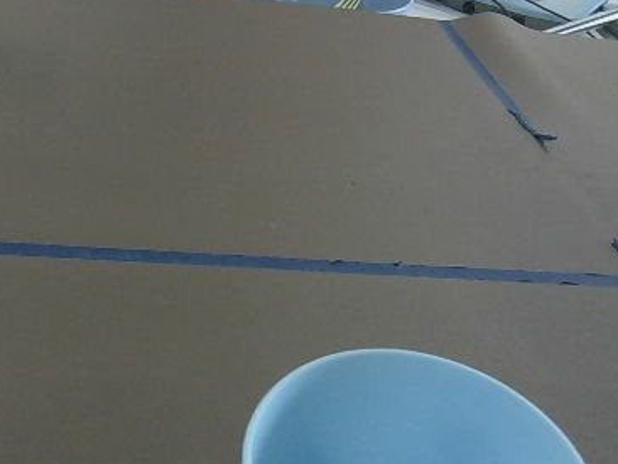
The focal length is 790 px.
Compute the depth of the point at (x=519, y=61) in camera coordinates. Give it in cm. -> That's 67.1 cm.
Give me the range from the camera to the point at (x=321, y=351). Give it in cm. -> Roughly 31.8 cm from the viewpoint.
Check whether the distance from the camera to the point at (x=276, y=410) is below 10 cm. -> No.
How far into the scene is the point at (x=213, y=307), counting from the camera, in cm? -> 33.1 cm.
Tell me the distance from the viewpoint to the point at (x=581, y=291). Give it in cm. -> It's about 38.9 cm away.
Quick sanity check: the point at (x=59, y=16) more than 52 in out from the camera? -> No.
